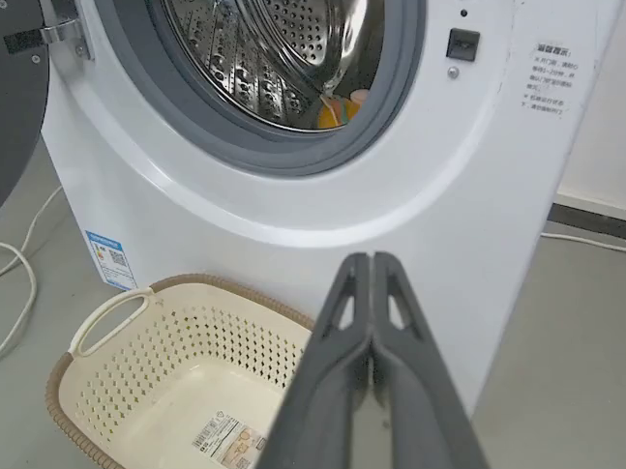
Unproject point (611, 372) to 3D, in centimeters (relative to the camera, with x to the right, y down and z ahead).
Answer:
(45.1, 21.0, 67.0)

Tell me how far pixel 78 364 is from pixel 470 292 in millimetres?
439

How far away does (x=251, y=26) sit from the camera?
30.66 inches

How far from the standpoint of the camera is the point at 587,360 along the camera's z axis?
69.2 cm

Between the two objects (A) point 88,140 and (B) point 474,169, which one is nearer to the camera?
(B) point 474,169

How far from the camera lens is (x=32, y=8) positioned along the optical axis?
483 mm

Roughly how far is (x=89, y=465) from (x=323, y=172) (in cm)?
46.4

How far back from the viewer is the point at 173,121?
1.795 ft

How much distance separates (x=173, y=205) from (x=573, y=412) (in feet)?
1.993

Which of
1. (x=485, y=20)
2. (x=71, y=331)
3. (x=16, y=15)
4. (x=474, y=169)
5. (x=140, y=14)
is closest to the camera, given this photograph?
(x=485, y=20)

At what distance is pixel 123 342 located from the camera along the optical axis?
604 millimetres

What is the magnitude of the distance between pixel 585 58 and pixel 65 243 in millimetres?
927

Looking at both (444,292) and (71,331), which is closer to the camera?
(444,292)

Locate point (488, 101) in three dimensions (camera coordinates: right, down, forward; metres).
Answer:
(0.137, -0.105, 0.362)

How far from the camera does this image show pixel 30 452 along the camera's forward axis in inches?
24.28

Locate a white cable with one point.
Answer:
(33, 292)

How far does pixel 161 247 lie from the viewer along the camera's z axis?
667 mm

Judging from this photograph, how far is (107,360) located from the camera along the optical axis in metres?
0.589
